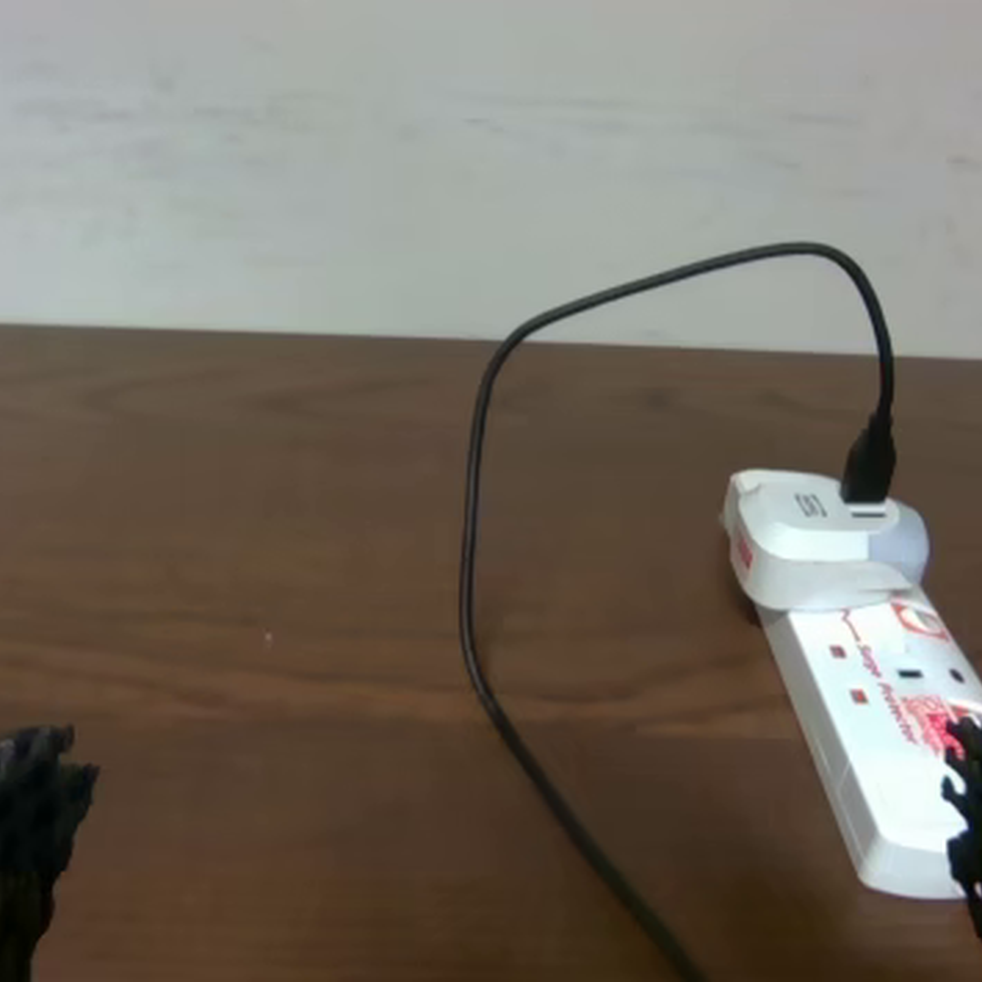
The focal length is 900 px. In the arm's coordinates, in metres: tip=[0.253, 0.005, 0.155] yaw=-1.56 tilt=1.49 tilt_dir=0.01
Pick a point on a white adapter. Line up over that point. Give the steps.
White adapter: pixel (825, 554)
Spot straight below the gripper: below the image
Error right in the image ≈ 0.123 m
Error up in the image ≈ 0.213 m
Image right, in the arm's axes = (cos(yaw), sin(yaw)) = (cos(-1.56), sin(-1.56)) = (0.011, -1.000)
Image up, in the arm's axes = (-sin(yaw), cos(yaw)) = (1.000, 0.011)
Move = error right × image right + error up × image up = 0.123 × (0.011, -1.000) + 0.213 × (1.000, 0.011) = (0.214, -0.121) m
New position = tip + move = (0.253, 0.005) + (0.214, -0.121) = (0.467, -0.116) m
Length of the move = √(0.214² + (-0.121)²) = 0.246 m
Lined up before the move (within 0.02 m)? 0.246 ≥ 0.02, so no
